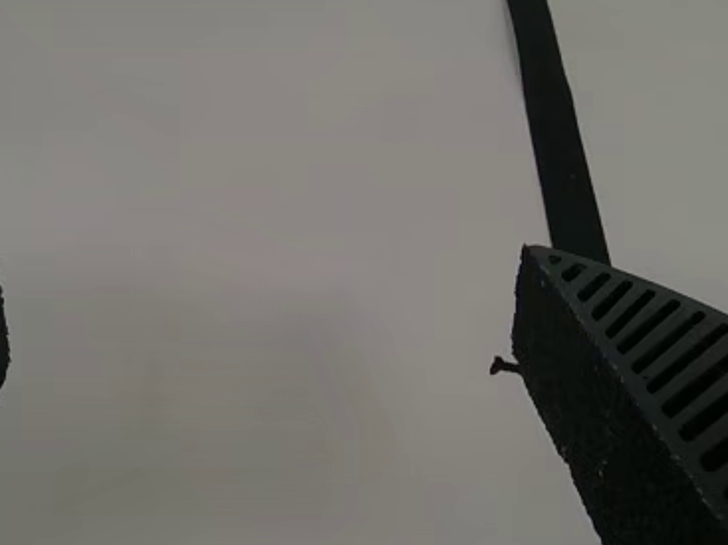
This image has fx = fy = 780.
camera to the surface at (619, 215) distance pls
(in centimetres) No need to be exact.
36
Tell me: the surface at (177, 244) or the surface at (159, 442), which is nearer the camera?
surface at (159, 442)
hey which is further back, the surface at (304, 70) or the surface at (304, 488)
surface at (304, 70)
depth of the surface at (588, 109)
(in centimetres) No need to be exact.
40
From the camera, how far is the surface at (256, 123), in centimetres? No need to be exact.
39
